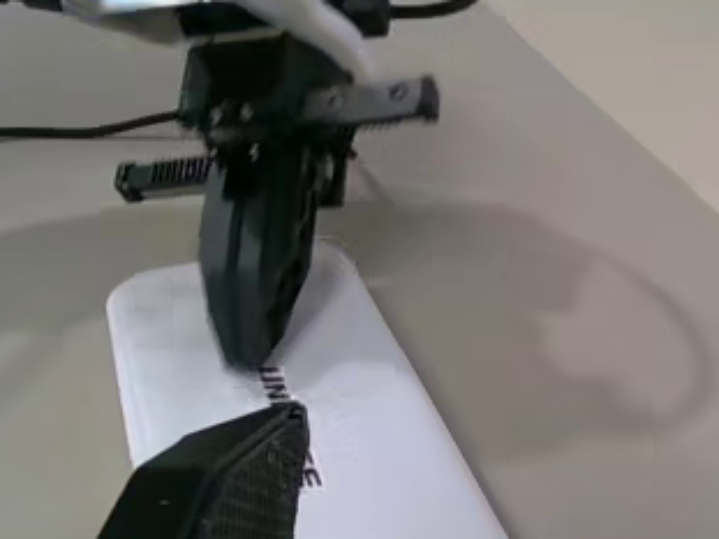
1. How far away from the viewer does the surface at (646,352) sit? Tell me briefly.
It's roughly 338 millimeters from the lens.
2. how far away is the surface at (1,331) from the camera in this shot
Tell me briefly.
About 362 millimeters from the camera.
3. As seen in the photo, which lies farther from the camera: the surface at (176,385) or the surface at (172,477)? Tell me briefly.
It would be the surface at (176,385).
4. Work out how far the surface at (255,329) is from the camera's viewpoint. Tell me briefly.
Approximately 294 millimeters.
5. Can you measure the surface at (176,385) to the surface at (172,477)? Tell me briefly.
Roughly 222 millimeters in a straight line.
6. Give me the range from the camera to the surface at (694,445). Tell me briefly.
Depth: 293 millimeters.
7. Estimate how far from the lens the surface at (449,445) is. Tell me briefly.
Its depth is about 273 millimeters.
